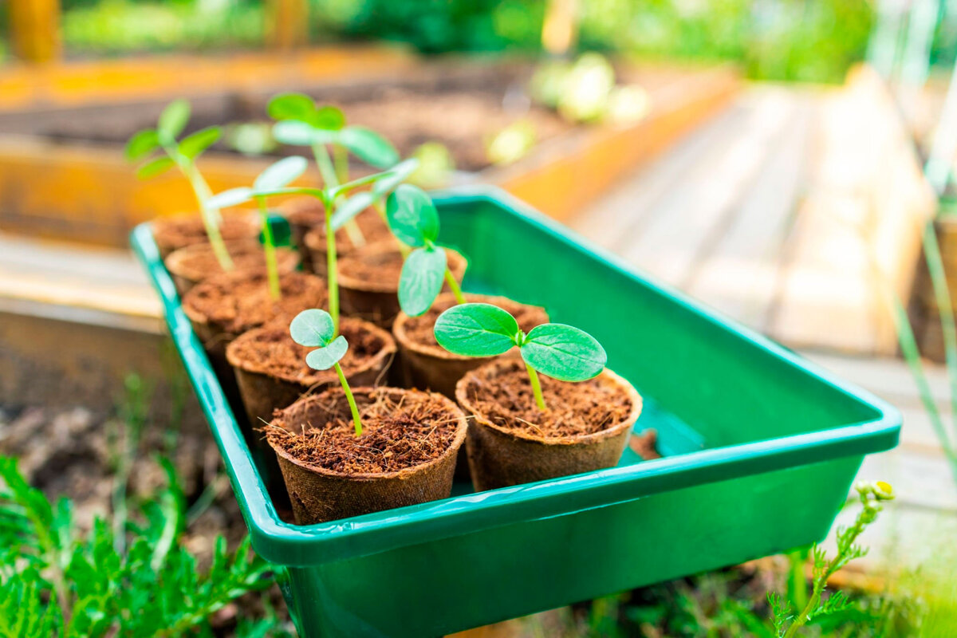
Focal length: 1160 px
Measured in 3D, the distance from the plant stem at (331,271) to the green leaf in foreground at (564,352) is 133 mm.
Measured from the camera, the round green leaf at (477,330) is 370 mm away.
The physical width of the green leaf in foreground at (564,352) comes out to 17 mm.
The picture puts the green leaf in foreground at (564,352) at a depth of 365 mm.
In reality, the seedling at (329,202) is 69 mm wide.
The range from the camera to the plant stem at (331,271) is 463 mm.
